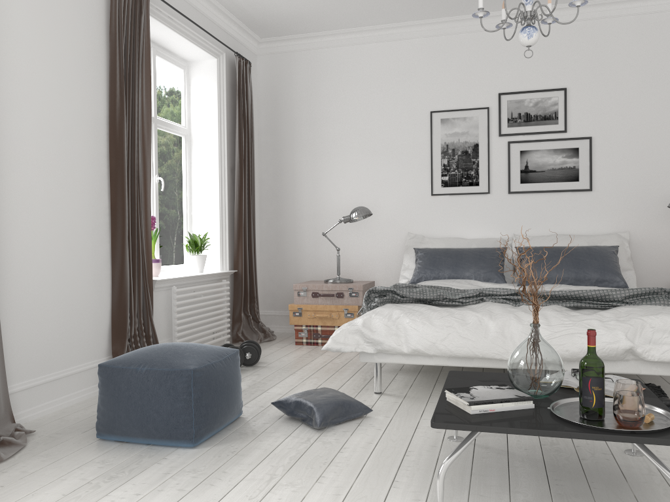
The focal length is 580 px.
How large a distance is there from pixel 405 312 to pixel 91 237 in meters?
1.97

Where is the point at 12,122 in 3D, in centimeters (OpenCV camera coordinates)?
(-167, -66, 300)

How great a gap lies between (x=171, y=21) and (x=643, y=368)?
158 inches

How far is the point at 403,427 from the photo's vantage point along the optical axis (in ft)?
9.49

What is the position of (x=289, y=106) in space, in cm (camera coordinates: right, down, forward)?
(-47, -149, 598)

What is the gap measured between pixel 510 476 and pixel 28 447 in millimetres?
2136

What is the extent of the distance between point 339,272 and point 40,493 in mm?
3460

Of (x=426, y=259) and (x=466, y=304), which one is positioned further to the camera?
(x=426, y=259)

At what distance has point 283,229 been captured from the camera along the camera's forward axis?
602cm

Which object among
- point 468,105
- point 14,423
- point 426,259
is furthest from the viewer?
point 468,105

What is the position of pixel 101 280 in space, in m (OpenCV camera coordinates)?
(-1.47, 0.19, 3.67)

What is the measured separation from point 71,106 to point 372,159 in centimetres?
302

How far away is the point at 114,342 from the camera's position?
12.2 ft

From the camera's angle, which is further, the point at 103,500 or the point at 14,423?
the point at 14,423

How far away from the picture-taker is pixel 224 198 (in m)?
5.33

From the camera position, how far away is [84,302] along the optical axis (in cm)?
351

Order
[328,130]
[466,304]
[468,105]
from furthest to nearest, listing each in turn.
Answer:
[328,130] > [468,105] > [466,304]

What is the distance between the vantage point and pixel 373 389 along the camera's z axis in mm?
3646

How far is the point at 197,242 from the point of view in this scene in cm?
501

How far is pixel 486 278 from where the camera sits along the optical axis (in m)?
4.81

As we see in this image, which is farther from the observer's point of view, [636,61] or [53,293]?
[636,61]

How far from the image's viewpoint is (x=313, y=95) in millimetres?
5903

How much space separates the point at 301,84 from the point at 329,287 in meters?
2.19
